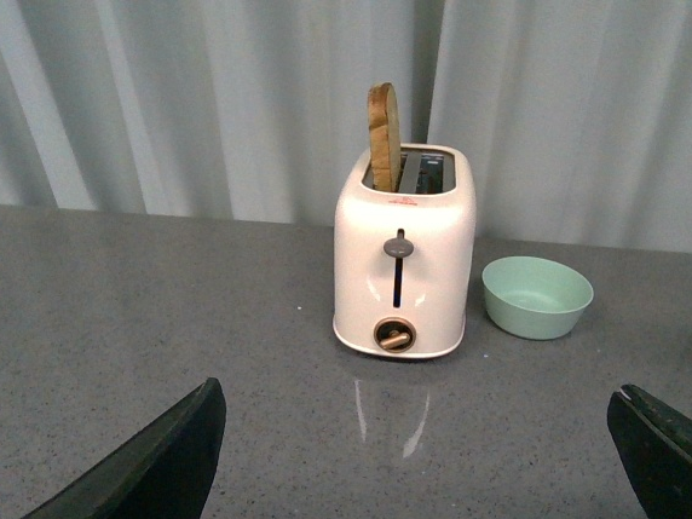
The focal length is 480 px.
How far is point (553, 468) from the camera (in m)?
0.373
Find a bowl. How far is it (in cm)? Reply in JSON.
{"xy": [538, 297], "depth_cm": 58.7}
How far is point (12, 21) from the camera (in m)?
0.637
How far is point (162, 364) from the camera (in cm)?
47.5
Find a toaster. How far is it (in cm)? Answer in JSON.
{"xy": [405, 272], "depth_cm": 41.6}
